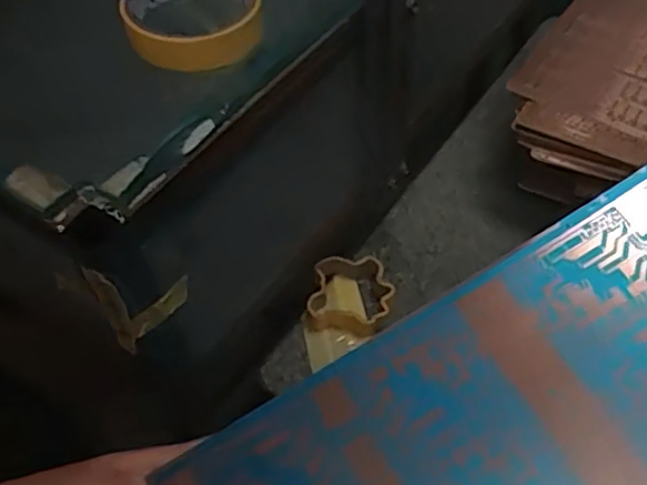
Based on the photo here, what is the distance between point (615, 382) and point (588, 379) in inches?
0.46

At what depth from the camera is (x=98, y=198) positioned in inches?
14.39

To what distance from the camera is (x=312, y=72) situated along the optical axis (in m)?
0.43

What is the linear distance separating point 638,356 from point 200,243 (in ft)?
0.85

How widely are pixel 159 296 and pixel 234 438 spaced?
0.384 feet

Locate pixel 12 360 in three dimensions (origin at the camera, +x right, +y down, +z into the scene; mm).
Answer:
(-423, 162, 927)

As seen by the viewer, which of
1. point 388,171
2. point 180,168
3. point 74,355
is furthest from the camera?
point 74,355

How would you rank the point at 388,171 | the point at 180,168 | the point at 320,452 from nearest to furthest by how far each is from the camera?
the point at 320,452 < the point at 180,168 < the point at 388,171

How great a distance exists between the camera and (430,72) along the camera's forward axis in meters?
0.66

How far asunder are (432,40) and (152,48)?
0.33 metres

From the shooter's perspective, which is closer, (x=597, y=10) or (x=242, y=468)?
(x=242, y=468)

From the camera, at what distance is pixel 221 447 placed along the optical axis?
32.5cm

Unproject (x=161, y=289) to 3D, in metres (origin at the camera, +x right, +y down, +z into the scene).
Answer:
(-0.097, 0.029, 0.408)

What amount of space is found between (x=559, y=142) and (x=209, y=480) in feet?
1.38

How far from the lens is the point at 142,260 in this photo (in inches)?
15.04

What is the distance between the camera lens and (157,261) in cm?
39.5

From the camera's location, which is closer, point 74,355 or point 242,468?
point 242,468

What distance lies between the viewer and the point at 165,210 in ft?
1.26

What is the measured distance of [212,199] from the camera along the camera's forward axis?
0.42 meters

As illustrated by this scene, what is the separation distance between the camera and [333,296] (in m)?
0.62

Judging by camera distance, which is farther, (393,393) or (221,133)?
(221,133)

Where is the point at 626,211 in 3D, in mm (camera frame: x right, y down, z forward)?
(152, -15, 334)

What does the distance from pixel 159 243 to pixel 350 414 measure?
153 mm
